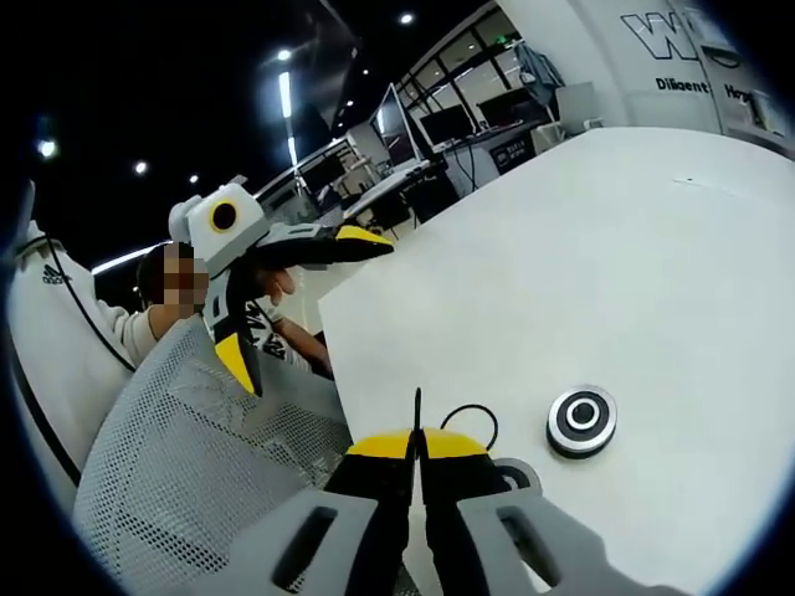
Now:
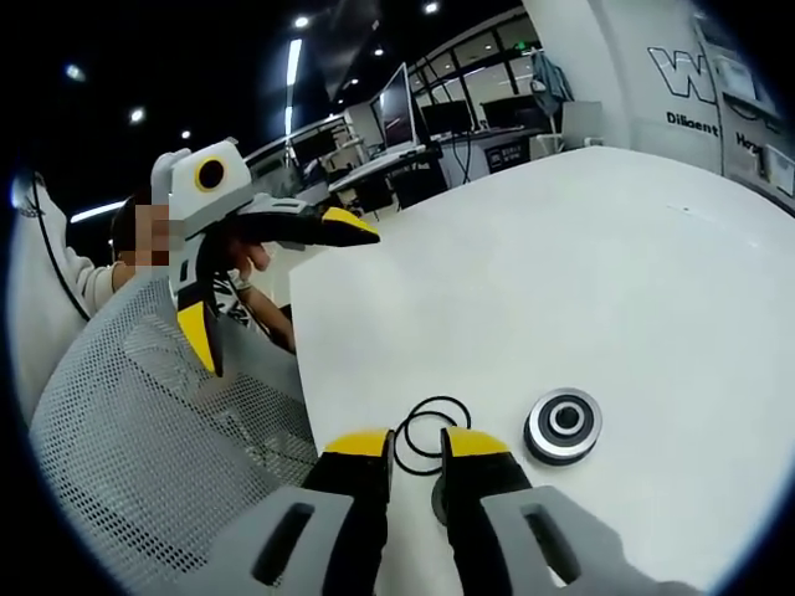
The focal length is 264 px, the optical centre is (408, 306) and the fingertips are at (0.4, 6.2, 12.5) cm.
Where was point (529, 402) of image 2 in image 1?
[548, 401]
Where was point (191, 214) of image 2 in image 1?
[213, 255]
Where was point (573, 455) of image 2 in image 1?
[590, 448]
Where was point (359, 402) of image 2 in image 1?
[396, 417]
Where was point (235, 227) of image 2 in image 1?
[257, 258]
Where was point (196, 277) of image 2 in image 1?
[228, 311]
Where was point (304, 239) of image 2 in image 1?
[324, 259]
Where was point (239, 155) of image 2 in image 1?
[248, 194]
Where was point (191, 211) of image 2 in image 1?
[213, 253]
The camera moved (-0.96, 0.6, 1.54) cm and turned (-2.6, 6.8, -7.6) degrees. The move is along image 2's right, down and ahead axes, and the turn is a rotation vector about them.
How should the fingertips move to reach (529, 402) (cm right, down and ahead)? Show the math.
Match in image 1: (548, 401)
Lens distortion: too large to triangulate
Estimated depth ≈ 14.4 cm
Right of the camera ≈ 7.5 cm
Down from the camera ≈ 6.0 cm
Offset = (right, down, depth) − fingertips = (7.5, 6.0, 14.4) − (0.4, 6.2, 12.5) = (7.1, -0.2, 1.9) cm
If I closed now, would that point be between the fingertips? no
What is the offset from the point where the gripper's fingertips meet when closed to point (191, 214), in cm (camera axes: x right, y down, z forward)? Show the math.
Match in image 1: (213, 255)
Lens distortion: too large to triangulate
Estimated depth ≈ 14.0 cm
Right of the camera ≈ -16.4 cm
Down from the camera ≈ -7.0 cm
Offset = (right, down, depth) − fingertips = (-16.4, -7.0, 14.0) − (0.4, 6.2, 12.5) = (-16.8, -13.2, 1.5) cm
If I closed now, would that point be between the fingertips? no
